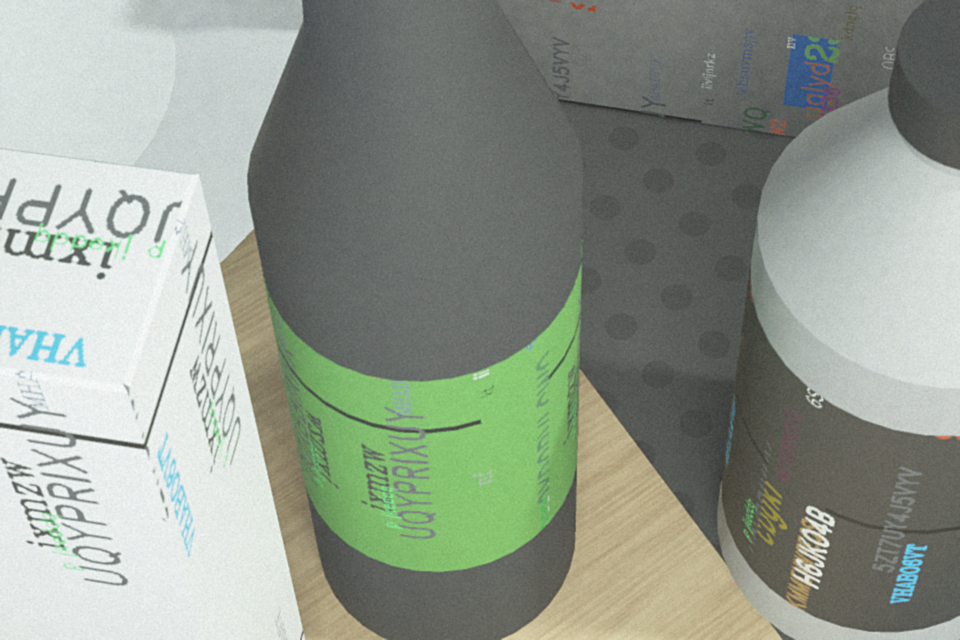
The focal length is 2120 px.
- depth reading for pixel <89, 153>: 0.552 metres
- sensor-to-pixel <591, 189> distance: 0.546 metres
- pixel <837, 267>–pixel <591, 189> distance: 0.175 metres
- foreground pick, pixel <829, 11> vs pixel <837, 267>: Pixel <837, 267>
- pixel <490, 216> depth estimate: 0.354 metres
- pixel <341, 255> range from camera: 0.357 metres
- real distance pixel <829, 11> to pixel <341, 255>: 0.198 metres
